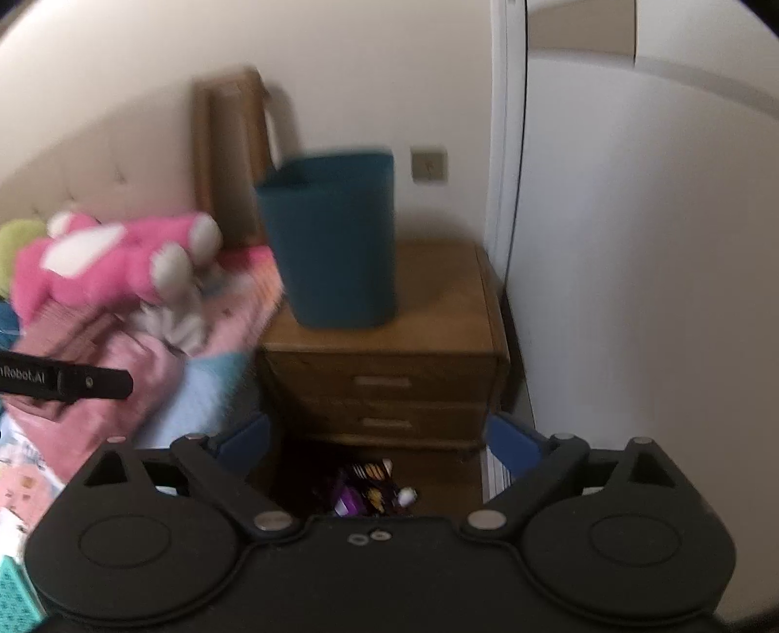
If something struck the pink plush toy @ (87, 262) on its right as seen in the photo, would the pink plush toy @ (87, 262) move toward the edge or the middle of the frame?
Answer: the edge
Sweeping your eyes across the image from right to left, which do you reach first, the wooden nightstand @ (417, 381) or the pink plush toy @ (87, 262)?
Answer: the wooden nightstand
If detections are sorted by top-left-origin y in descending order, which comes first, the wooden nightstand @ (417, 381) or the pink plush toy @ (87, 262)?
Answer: the wooden nightstand
